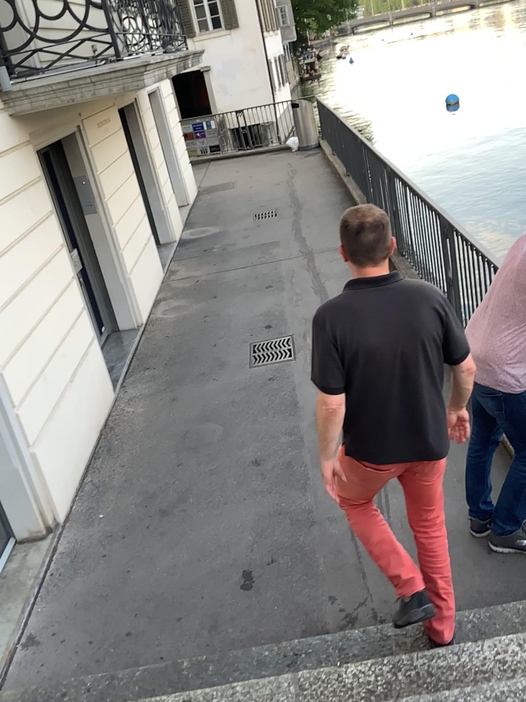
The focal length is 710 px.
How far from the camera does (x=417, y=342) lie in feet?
7.84

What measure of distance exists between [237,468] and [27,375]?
148 centimetres

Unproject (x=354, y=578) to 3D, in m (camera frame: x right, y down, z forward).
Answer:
(0.46, 1.15, 3.63)

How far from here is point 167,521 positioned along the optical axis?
439 cm

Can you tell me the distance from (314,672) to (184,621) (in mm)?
988

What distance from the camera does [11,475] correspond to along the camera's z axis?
4337 mm

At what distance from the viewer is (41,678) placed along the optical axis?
10.8 feet

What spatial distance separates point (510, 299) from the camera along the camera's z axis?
3.07 metres

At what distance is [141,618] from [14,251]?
7.99 feet

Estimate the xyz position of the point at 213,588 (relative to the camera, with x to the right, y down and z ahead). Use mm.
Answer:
(-253, 1238, 3773)

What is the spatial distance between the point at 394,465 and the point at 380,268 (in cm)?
73

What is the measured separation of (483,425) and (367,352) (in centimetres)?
134

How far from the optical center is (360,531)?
2.79 meters

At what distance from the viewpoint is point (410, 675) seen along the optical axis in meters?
2.61

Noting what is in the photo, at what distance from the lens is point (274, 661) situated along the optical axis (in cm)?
309

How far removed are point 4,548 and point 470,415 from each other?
295 cm

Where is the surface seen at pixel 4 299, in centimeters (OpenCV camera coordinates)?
(-159, -32, 440)

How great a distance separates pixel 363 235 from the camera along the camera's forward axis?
7.59ft
